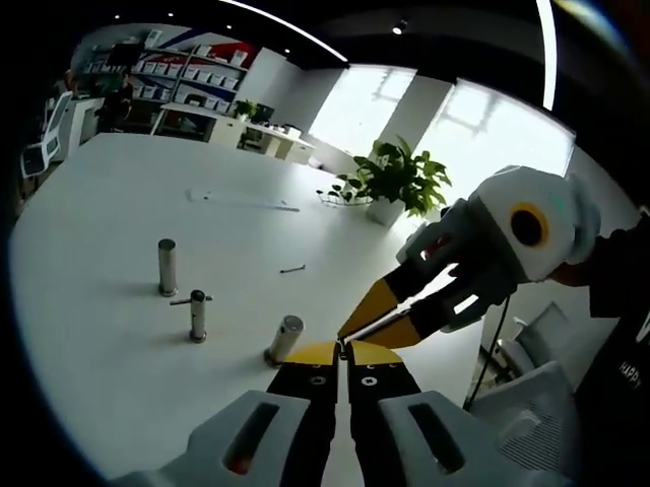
(1) Depth-wise, the loose cotter pin located at (291, 271) or point (257, 107): which comes first?
Solution: the loose cotter pin located at (291, 271)
(2) Estimate how far point (239, 113) lies from the loose cotter pin located at (291, 271) in the physical scene. Use centimeters. Round it. Say it as you would aloud.
Solution: three hundred twenty-four centimetres
(3) I wonder if point (260, 116) is further away from the camera than point (239, 113).
Solution: yes
(4) Does point (412, 263) or point (359, 362) sit farther from the camera?
Solution: point (412, 263)
(5) Point (278, 317) and point (371, 82): which one is nearer to the camera?
Solution: point (278, 317)
(6) Length of the straight line joining point (412, 263) and point (359, 362) (centimeters)? Round it. Say it as you would aloud.
Solution: seven centimetres
(7) Please give distance of point (260, 116) from point (371, 82). Use centimeters. Round it. Say it as you would aloud.
Solution: two hundred five centimetres
(8) What distance separates point (278, 317) from point (257, 107) (centimeters)? Round it. Say it as you would aloud.
Solution: three hundred forty-nine centimetres
